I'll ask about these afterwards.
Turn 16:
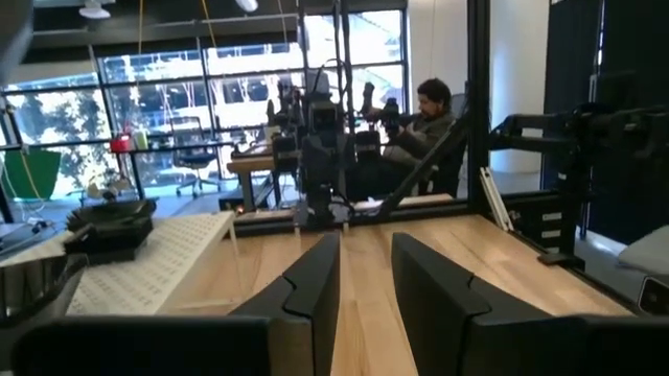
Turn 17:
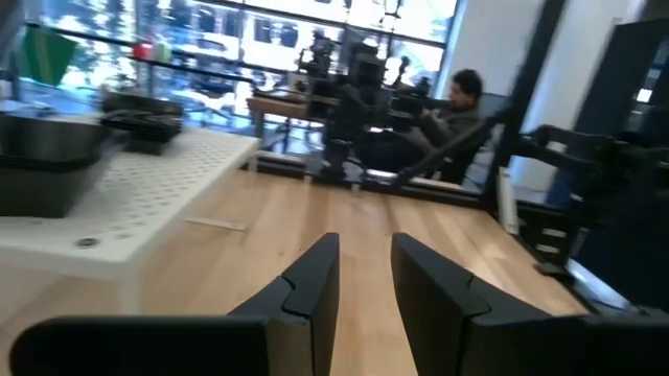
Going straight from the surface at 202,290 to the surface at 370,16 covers 4.26 meters.
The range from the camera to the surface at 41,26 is 3.78 meters.
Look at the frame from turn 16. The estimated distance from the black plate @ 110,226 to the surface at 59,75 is 5.23 meters.
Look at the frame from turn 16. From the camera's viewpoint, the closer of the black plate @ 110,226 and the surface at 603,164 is the black plate @ 110,226.
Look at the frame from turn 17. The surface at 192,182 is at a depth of 0.28 meters.
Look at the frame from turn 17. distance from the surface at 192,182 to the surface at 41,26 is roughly 5.10 meters
